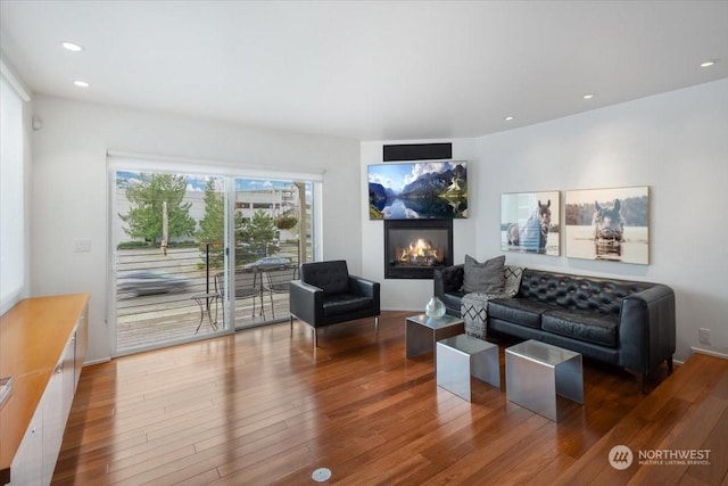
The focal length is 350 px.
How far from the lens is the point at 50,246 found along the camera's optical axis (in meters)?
3.38

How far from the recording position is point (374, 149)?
5.46 metres

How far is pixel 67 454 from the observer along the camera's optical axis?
7.22 feet

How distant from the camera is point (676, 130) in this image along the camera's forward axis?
342cm

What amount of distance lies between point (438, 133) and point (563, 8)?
3.01 metres

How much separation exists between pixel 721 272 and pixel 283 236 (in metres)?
4.87

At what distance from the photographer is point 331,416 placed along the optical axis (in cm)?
262

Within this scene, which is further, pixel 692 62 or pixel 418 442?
pixel 692 62

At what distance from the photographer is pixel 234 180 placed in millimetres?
4527

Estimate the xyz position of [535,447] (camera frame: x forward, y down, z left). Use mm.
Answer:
(2211, 1307, -1093)

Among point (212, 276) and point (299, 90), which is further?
point (212, 276)

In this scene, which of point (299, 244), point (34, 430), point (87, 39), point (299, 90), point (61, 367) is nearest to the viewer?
point (34, 430)

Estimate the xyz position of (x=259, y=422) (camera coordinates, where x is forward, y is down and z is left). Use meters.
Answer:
(2.54, 1.32, 0.76)

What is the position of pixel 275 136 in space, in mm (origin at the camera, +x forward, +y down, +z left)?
(4766, -1471, 1213)

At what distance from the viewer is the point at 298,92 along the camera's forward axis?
11.2 feet

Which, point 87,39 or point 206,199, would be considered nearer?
point 87,39

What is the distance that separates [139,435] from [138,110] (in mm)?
3256

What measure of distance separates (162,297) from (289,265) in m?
1.66

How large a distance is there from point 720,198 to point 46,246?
6.39 m

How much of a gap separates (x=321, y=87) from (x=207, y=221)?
7.49 ft

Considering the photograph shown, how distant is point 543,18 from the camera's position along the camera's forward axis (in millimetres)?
2211

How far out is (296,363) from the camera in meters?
3.58

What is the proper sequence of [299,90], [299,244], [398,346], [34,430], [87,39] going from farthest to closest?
[299,244] > [398,346] > [299,90] > [87,39] > [34,430]
